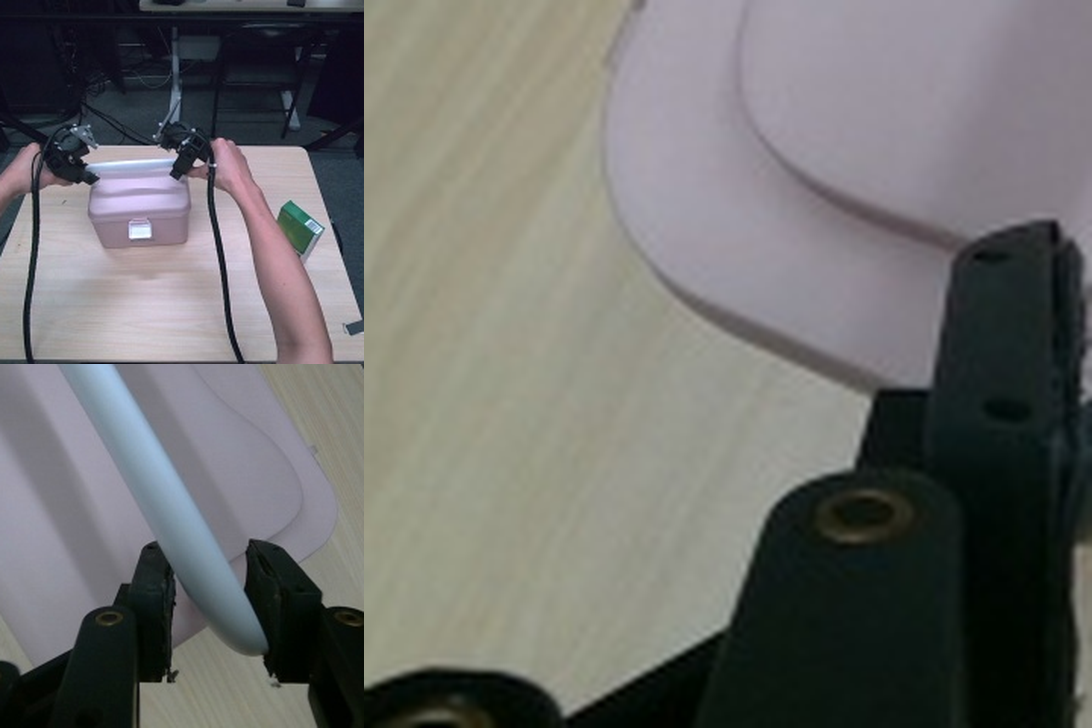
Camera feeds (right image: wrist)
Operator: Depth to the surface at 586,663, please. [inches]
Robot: Roughly 12.8 in from the viewpoint.
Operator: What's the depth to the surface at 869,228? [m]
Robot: Approximately 0.141 m.
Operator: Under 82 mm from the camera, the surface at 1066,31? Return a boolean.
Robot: false
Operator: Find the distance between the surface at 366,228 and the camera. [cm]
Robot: I'd estimate 35.8 cm.
